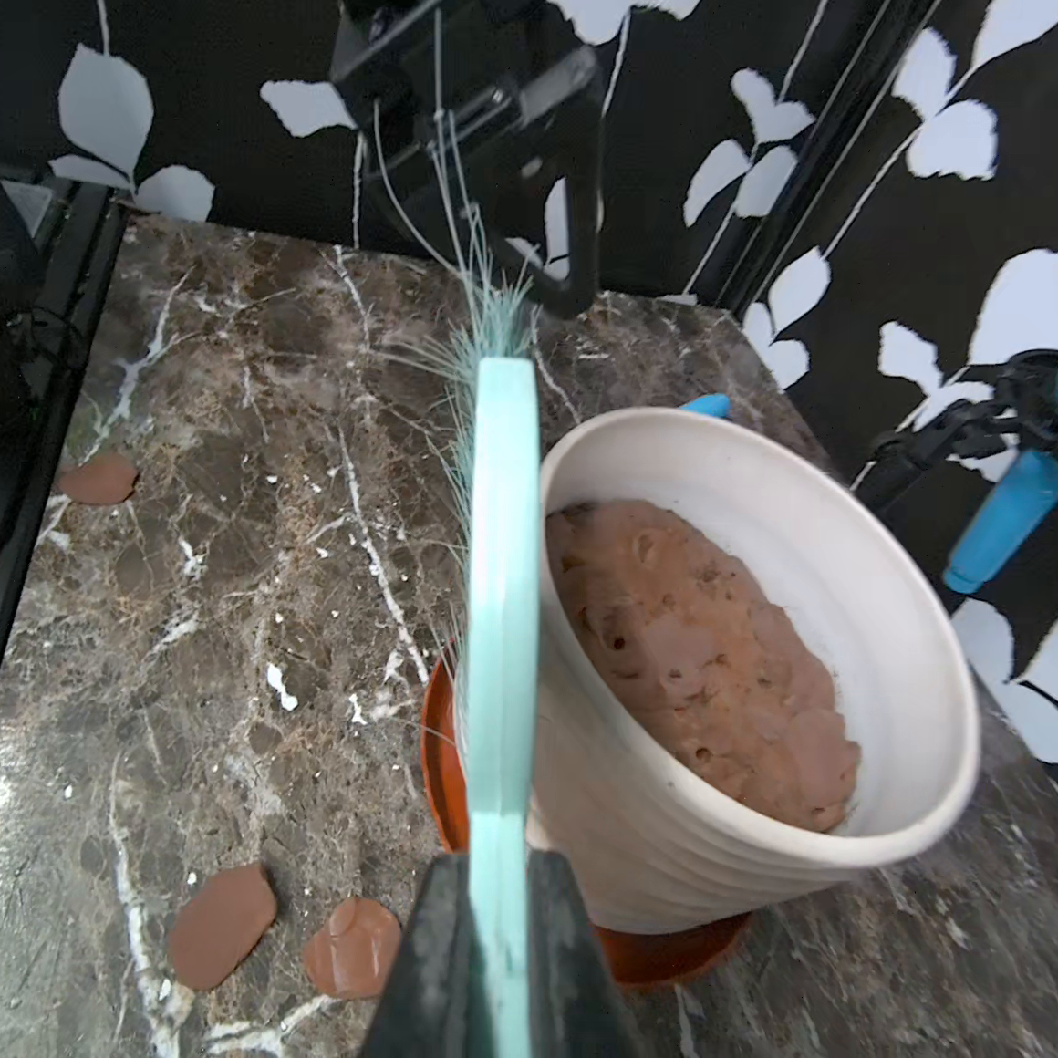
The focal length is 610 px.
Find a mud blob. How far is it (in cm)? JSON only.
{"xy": [222, 923], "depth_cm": 27.8}
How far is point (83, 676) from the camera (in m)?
0.325
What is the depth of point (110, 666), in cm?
33.1
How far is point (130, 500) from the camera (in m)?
0.396
